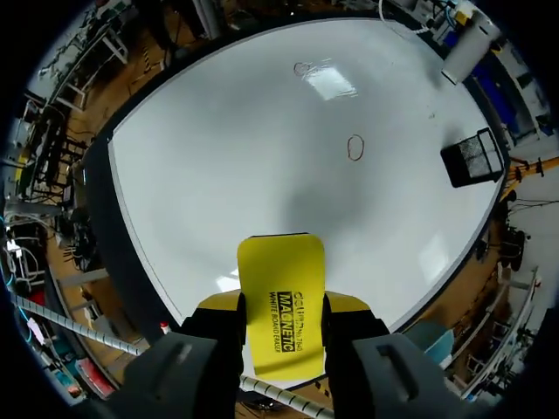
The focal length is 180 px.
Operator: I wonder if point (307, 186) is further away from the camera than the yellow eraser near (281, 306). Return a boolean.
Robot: True
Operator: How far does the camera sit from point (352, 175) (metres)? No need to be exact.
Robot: 0.22 m.
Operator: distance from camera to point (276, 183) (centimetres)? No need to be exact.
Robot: 22 cm.
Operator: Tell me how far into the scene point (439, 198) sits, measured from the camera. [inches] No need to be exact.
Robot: 9 in.
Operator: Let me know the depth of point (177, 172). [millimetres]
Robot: 224 mm.
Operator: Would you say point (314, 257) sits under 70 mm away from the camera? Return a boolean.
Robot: False
